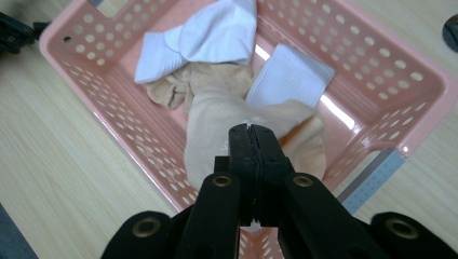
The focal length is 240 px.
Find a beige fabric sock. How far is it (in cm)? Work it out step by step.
Location: (174, 89)
Opposite edges: (150, 96), (252, 71)
Apparent size = √((252 - 150)² + (96 - 71)²) = 105 px
Real size ≈ 12.0 cm
Distance = focal length × real size / apparent size = 240 × 12.0 / 105 = 27.4 cm
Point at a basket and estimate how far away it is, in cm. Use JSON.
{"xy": [388, 99], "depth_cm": 22.4}
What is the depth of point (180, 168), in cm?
24.4
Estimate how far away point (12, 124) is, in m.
0.307
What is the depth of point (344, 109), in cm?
25.0
